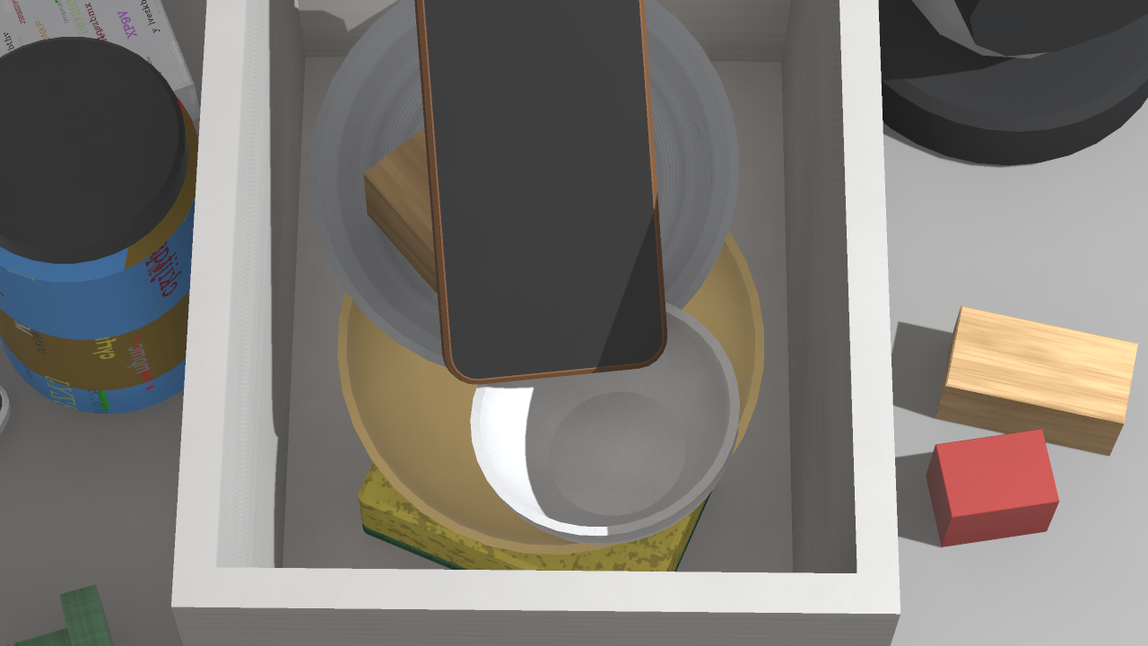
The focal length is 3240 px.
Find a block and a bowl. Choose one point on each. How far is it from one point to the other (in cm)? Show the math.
Block: at (1037, 379), depth ≈ 112.4 cm
Bowl: at (613, 440), depth ≈ 103.4 cm
Offset in the image plane ≈ 14.9 cm
Depth offset = 112.4 - 103.4 = 9.0 cm
Total distance = √(offset in the image plane² + depth offset²) = √(14.9² + 9.0²) = 17.4 cm
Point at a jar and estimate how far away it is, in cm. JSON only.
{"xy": [94, 224], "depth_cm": 102.6}
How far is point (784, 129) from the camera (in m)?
1.188
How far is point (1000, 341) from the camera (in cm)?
112.9
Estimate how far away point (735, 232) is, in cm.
117.6
